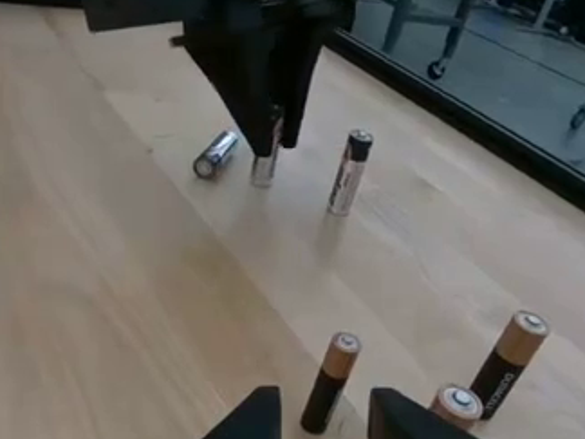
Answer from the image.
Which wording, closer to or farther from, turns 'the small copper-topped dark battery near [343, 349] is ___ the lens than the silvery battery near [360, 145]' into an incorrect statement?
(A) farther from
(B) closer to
(A) farther from
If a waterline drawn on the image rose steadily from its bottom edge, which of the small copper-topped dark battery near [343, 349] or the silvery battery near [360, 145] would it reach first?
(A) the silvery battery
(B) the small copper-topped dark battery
(B) the small copper-topped dark battery
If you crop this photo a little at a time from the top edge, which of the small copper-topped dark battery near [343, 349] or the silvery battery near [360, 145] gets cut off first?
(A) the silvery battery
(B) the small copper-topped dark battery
(A) the silvery battery
